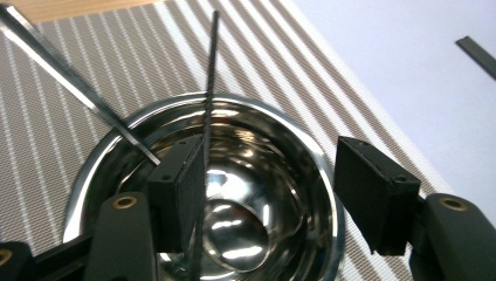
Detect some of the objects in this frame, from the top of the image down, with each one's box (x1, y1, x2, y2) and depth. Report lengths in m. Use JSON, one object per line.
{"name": "striped placemat", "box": [0, 0, 449, 280], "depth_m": 0.254}
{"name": "metal spoon", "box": [0, 4, 160, 165], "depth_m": 0.111}
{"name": "black strip", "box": [204, 11, 219, 167], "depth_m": 0.229}
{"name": "shiny metal bowl", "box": [64, 94, 344, 280], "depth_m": 0.168}

